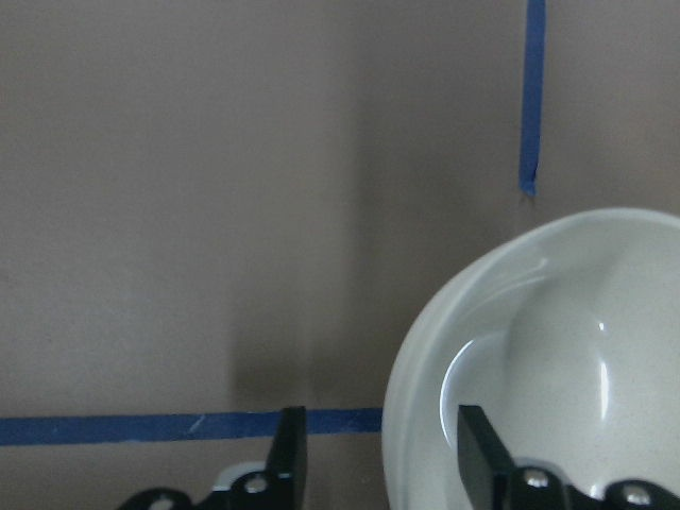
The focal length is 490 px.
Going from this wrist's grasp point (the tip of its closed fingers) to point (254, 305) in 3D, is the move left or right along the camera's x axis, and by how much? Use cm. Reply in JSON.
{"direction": "left", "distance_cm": 4.7}

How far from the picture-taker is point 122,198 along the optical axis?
183 millimetres

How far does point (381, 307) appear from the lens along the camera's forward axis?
20.6 cm

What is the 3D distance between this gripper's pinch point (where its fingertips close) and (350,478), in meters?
0.056

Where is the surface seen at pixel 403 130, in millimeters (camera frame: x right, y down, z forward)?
(25, -53, 207)

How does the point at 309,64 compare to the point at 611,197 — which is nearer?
the point at 309,64

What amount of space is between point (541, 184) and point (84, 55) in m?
0.194

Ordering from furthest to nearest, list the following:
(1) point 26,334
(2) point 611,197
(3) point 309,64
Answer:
(2) point 611,197
(3) point 309,64
(1) point 26,334

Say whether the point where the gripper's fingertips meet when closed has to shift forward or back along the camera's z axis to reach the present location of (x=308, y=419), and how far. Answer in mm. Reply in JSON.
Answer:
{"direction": "forward", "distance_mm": 38}

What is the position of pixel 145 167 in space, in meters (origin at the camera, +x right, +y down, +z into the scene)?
(-0.074, -0.034, 0.185)

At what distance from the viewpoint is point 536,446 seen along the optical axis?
0.214 metres

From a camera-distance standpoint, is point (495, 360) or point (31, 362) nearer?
point (31, 362)

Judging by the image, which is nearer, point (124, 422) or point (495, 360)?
point (124, 422)

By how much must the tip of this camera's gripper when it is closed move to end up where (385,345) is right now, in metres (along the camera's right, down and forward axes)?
(0.005, -0.020, 0.046)

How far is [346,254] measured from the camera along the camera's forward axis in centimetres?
20.2

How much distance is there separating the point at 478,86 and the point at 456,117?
18 millimetres

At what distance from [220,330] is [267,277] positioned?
0.027m

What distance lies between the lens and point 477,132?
21.5cm

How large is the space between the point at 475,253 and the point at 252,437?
0.395ft

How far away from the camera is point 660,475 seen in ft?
0.691

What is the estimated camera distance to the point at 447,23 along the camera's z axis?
0.693 ft

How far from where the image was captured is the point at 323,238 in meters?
0.200

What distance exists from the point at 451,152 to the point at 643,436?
0.148 meters

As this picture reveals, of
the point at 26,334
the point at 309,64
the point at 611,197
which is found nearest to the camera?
the point at 26,334

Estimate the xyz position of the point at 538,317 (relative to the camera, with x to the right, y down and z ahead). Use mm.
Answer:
(86, 26, 217)

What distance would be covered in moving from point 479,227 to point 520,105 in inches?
2.29

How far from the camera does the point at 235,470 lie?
193 mm
